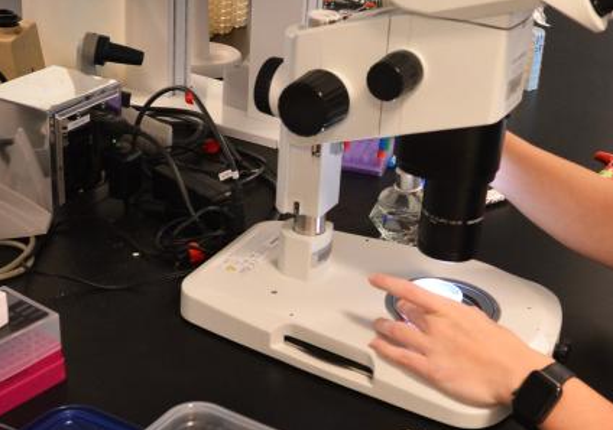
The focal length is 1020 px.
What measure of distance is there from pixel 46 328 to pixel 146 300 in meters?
0.21

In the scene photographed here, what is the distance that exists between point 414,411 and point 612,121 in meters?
1.12

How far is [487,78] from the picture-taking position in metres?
0.98

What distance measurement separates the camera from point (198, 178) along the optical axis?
1.50 meters

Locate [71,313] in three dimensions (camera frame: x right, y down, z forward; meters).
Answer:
(-0.28, 0.12, 1.27)

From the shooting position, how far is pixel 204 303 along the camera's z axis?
4.01 ft

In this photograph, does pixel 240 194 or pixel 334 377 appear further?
pixel 240 194

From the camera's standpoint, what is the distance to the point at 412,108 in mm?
1031

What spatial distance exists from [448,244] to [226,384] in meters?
0.29

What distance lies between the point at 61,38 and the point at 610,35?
1510 mm

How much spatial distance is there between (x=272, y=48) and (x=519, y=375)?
872 millimetres

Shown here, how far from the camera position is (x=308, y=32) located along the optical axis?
1.08 meters

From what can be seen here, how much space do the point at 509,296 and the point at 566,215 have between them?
245 mm

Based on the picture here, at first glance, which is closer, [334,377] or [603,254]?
[334,377]

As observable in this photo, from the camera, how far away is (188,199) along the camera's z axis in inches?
56.3

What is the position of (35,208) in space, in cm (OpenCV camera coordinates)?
(-35, -1, 139)

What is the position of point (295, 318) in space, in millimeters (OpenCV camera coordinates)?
(-11, 119, 1183)

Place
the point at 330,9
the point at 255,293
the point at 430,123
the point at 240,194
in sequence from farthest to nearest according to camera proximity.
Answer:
the point at 330,9 → the point at 240,194 → the point at 255,293 → the point at 430,123

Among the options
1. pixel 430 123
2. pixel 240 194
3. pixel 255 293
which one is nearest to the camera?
pixel 430 123

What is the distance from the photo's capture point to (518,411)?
1031 millimetres

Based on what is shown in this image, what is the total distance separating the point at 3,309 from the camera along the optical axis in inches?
42.8

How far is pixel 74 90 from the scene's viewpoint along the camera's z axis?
1506mm
